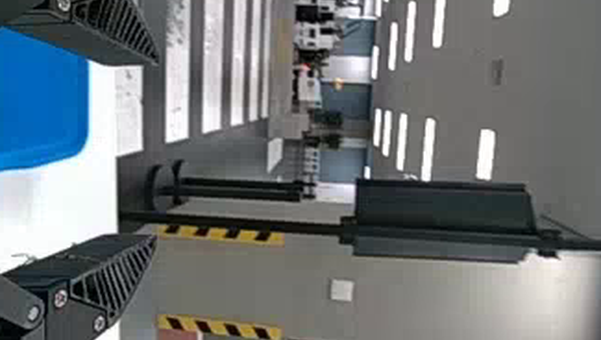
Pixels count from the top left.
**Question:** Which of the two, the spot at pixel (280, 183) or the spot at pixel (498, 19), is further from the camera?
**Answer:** the spot at pixel (498, 19)

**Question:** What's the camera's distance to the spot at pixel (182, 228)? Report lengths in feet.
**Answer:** 8.0 ft

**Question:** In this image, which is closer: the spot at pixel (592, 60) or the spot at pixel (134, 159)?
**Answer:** the spot at pixel (134, 159)

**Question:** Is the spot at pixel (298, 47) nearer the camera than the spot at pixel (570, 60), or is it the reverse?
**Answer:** the spot at pixel (570, 60)

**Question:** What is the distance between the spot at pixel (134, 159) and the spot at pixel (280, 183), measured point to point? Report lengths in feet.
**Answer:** 3.0 ft

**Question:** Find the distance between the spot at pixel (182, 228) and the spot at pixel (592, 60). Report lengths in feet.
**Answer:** 9.3 ft

